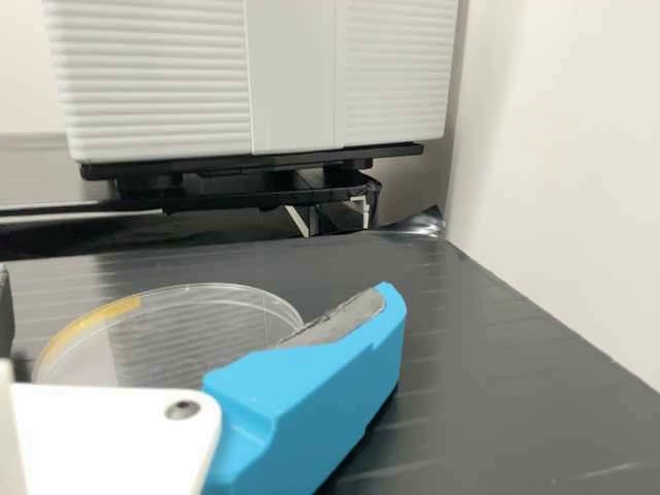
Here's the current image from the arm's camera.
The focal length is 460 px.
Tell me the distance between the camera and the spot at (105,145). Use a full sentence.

The camera sees the spot at (105,145) at a depth of 13.3 inches.

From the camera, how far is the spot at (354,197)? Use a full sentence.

The spot at (354,197) sits 18.9 inches from the camera.

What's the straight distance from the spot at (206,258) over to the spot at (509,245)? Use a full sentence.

In the real scene, the spot at (206,258) and the spot at (509,245) are separated by 12.0 inches, point to point.

